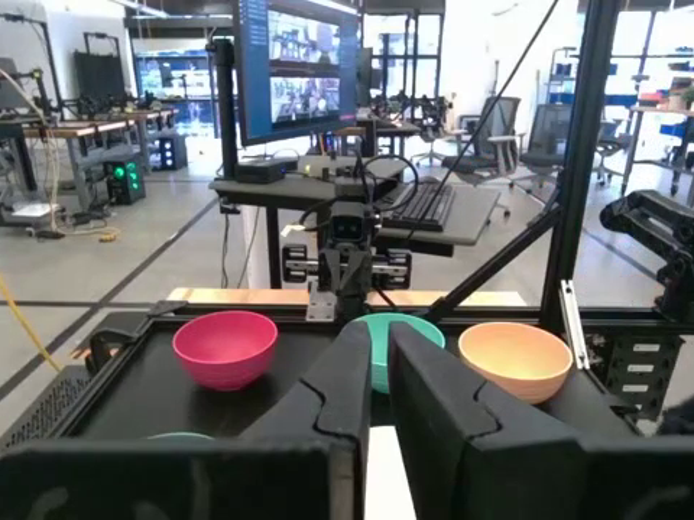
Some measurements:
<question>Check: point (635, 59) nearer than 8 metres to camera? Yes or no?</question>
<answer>Yes.</answer>
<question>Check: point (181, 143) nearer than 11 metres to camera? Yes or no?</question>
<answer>Yes.</answer>
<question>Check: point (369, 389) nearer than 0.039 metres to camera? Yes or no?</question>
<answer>No.</answer>
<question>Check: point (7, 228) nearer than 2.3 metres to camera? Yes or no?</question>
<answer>No.</answer>
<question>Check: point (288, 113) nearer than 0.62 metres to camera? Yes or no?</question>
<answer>No.</answer>
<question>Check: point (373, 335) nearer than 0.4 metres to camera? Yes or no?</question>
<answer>No.</answer>
